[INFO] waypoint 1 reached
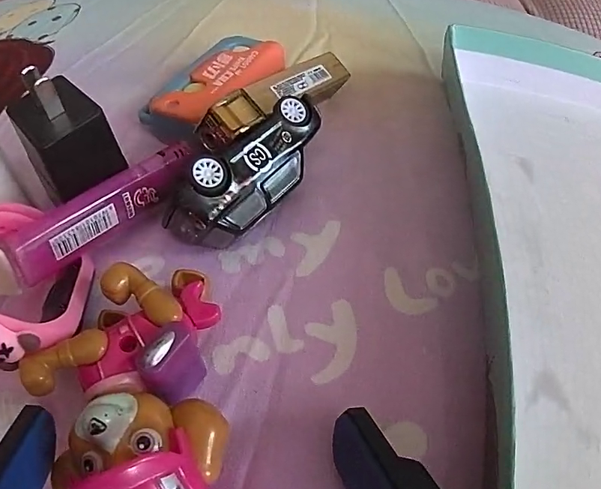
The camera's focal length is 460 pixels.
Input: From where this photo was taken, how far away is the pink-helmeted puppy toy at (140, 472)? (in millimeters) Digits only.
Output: 85
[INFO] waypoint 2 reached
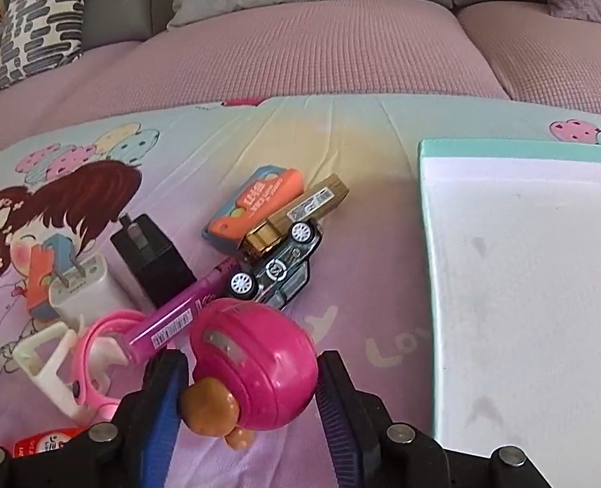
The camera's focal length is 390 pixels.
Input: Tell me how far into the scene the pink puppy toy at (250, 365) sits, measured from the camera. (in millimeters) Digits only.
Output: 98
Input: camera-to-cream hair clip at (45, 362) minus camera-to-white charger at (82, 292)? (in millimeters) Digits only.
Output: -34
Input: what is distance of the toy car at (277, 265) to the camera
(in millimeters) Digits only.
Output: 194
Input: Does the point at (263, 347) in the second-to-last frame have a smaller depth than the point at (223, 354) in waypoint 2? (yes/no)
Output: No.
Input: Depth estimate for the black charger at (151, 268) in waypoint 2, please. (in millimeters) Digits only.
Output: 184
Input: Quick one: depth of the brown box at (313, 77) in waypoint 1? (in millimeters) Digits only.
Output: 190
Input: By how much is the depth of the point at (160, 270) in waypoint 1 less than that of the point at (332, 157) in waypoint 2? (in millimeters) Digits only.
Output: 131
